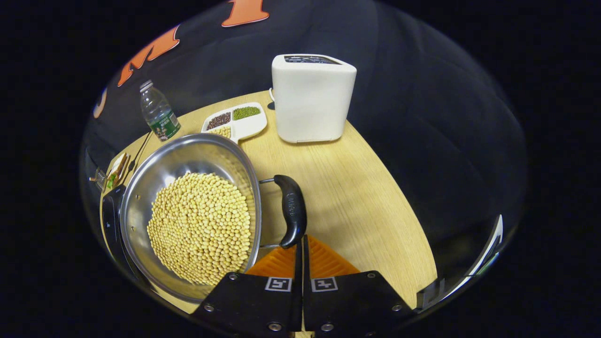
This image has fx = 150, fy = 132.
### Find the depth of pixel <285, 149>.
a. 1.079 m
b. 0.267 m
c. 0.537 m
b

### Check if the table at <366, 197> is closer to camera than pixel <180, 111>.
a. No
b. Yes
b

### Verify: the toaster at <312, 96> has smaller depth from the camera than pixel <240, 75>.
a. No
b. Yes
b

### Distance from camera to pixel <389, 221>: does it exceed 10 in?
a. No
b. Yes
a

